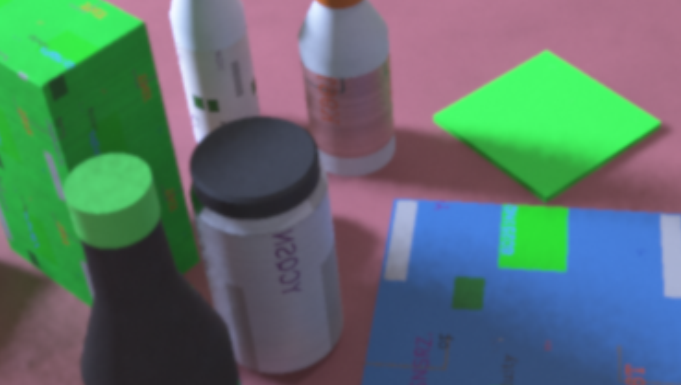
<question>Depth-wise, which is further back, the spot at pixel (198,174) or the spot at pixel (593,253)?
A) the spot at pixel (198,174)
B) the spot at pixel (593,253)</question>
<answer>B</answer>
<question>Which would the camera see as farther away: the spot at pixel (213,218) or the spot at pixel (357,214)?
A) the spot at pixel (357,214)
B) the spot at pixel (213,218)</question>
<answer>A</answer>
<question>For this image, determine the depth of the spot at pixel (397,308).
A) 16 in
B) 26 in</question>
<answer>B</answer>
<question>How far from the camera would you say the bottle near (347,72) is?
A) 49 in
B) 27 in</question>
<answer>B</answer>
